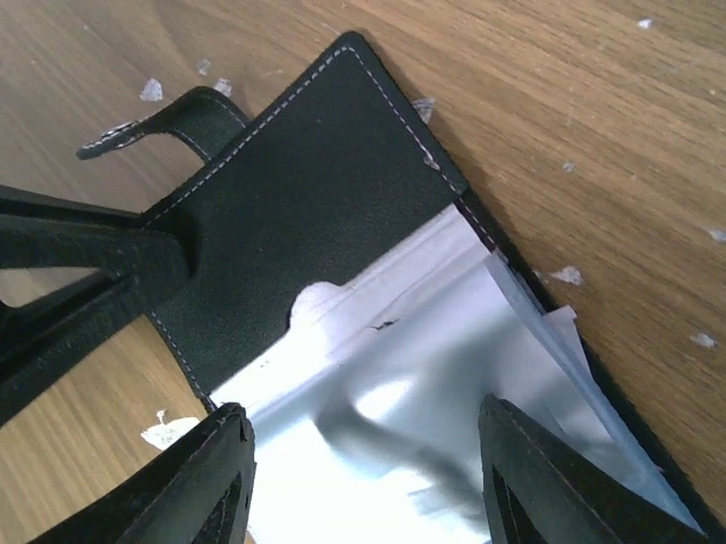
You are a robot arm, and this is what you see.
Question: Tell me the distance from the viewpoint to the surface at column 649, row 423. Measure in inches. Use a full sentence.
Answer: From the lens, the surface at column 649, row 423 is about 3.6 in away.

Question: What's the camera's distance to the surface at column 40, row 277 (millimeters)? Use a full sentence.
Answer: In this image, the depth of the surface at column 40, row 277 is roughly 192 mm.

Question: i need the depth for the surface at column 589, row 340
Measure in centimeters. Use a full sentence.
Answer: The surface at column 589, row 340 has a depth from the camera of 9.6 cm.

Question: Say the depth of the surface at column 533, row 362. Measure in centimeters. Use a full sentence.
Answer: From the viewpoint of this photo, the surface at column 533, row 362 is 8.9 cm away.

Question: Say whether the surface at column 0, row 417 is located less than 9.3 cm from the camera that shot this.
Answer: No.

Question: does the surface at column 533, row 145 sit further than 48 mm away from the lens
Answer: Yes.

